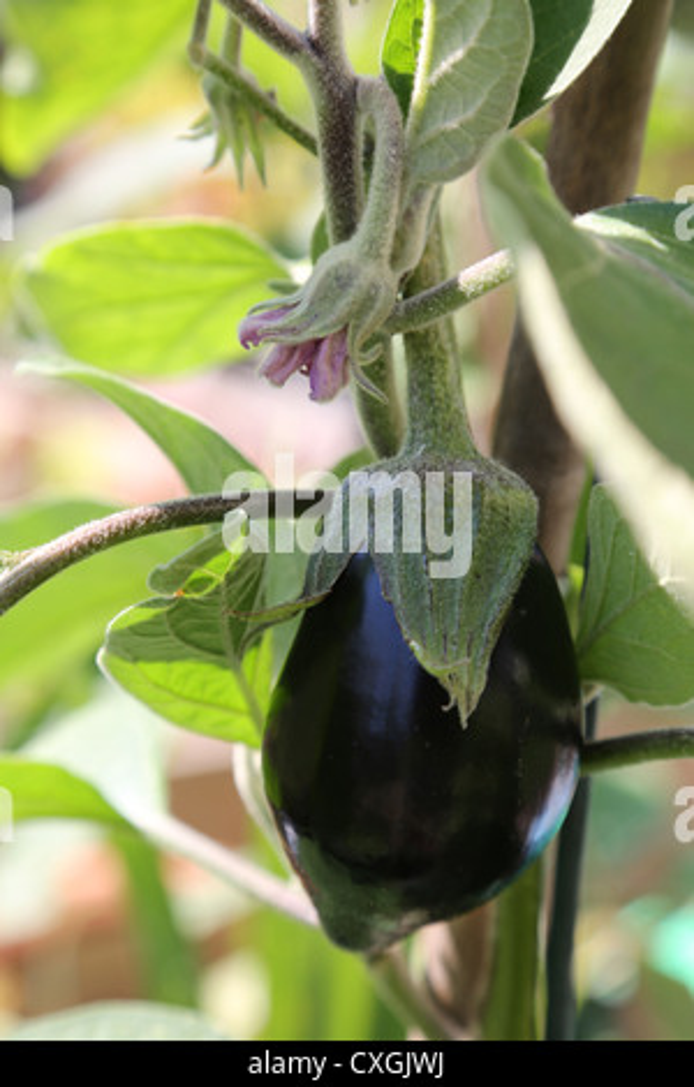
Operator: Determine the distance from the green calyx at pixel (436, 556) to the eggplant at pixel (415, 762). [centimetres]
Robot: Roughly 5.0 cm.
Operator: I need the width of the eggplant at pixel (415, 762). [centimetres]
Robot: I'd say 7.4 cm.
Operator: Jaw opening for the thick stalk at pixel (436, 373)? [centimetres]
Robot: 1.3 cm
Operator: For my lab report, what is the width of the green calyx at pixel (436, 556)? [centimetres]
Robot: My estimate is 5.7 cm.
